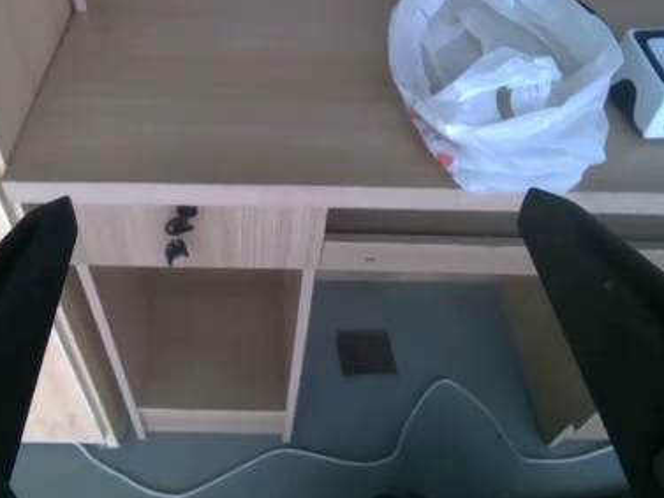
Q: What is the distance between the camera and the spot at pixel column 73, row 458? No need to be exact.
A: I'd say 94 cm.
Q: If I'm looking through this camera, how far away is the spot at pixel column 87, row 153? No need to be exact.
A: Roughly 52 cm from the viewpoint.
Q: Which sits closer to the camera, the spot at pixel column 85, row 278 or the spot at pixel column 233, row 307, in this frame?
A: The closer one is the spot at pixel column 85, row 278.
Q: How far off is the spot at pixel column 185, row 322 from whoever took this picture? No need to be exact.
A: About 101 cm.
